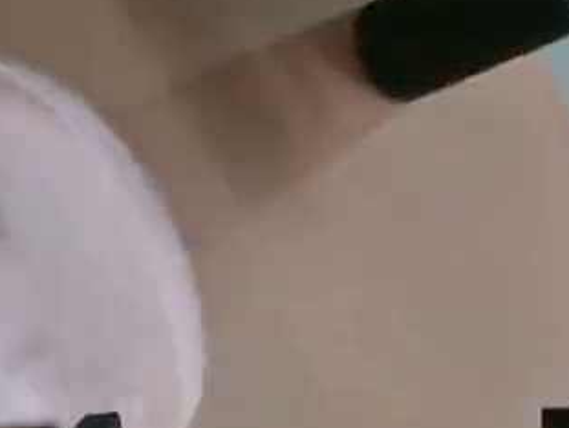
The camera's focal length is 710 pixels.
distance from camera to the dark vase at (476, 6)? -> ~50.0 cm
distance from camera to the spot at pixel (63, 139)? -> ~25.4 cm
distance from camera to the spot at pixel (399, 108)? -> ~60.9 cm
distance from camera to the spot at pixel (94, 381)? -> ~30.2 cm
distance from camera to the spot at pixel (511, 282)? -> ~65.7 cm
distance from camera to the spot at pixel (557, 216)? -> ~73.5 cm
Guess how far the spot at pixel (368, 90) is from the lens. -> ~58.9 cm
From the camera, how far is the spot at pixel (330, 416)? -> ~49.6 cm
